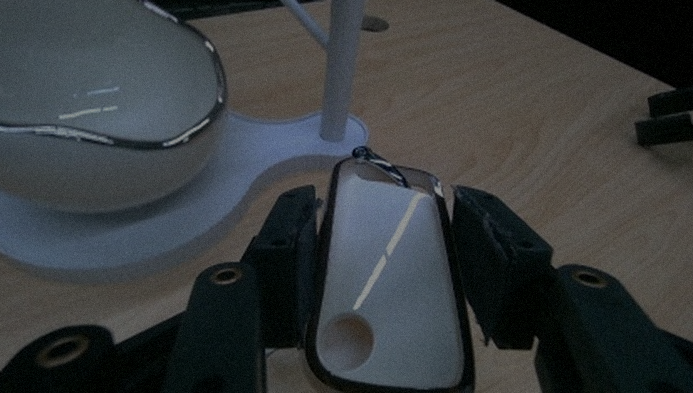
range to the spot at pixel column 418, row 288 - 0.082 m
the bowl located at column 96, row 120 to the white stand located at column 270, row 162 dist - 0.115 m
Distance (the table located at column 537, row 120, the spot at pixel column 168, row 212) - 0.340 m
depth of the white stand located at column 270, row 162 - 0.264 m
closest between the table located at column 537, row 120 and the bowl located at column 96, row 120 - the bowl
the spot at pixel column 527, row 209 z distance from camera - 0.276 m
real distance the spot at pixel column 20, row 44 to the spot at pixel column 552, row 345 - 0.273 m
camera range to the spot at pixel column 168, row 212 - 0.227 m
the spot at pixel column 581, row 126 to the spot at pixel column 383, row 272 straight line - 0.364 m
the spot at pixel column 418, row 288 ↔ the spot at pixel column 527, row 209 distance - 0.230 m
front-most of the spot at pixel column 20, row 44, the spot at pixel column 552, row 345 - the spot at pixel column 552, row 345
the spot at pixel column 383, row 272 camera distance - 0.084 m
